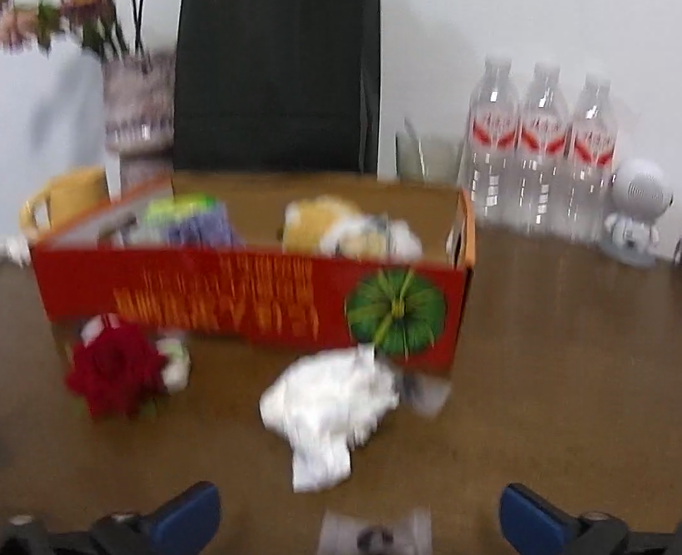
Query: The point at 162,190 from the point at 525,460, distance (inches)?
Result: About 18.1 in, straight-line.
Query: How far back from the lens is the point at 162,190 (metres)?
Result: The depth is 0.507 m.
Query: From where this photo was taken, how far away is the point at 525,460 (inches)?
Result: It's 8.4 in away.
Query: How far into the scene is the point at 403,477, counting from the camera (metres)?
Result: I'd say 0.204 m.
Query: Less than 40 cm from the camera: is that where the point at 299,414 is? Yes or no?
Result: Yes.
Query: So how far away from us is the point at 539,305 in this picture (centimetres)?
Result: Close to 38.7 cm.
